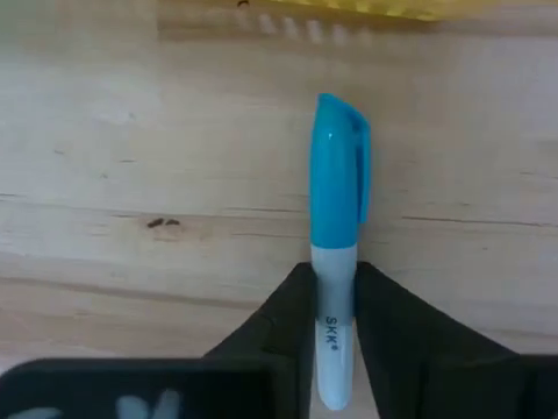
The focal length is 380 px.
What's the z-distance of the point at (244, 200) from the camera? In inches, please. 4.0 in
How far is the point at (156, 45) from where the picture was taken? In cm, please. 9.8 cm
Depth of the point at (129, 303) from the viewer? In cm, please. 11.7 cm
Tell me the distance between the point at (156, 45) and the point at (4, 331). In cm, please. 10.6 cm
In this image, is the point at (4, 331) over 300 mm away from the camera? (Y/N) N
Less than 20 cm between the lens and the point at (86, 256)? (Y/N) Y
